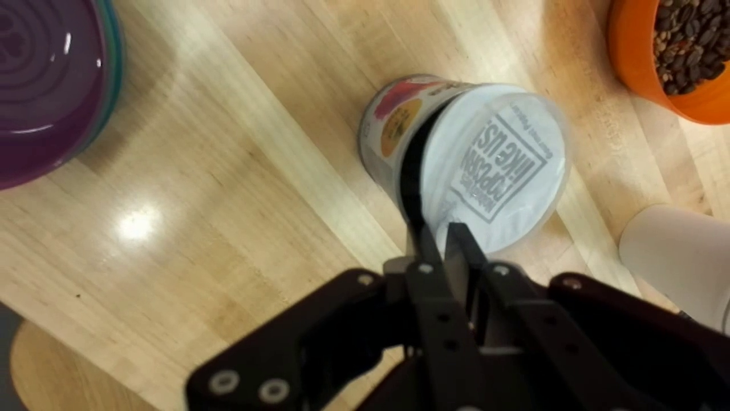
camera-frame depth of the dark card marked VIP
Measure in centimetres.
can't see any dark card marked VIP
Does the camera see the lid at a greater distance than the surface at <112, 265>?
no
